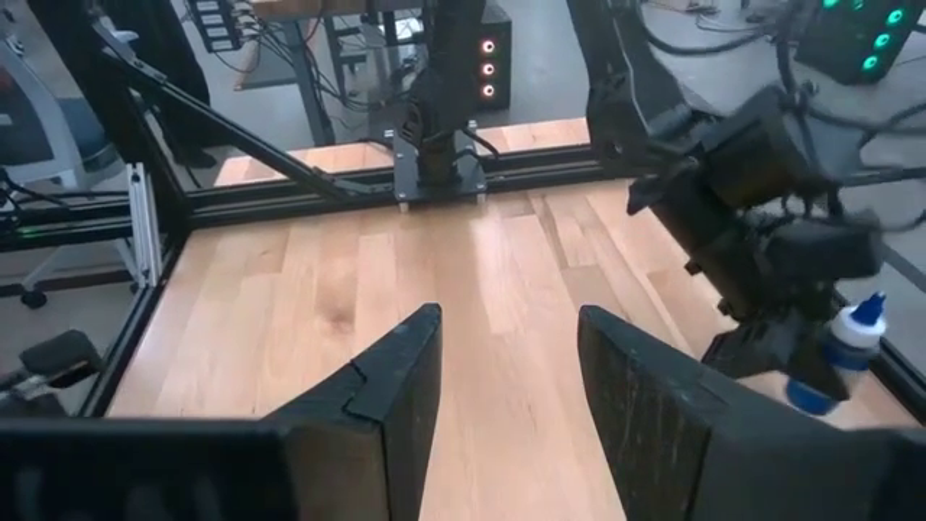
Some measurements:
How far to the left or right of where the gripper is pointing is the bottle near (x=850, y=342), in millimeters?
276 mm right
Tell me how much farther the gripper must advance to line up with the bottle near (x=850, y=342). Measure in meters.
0.204 m
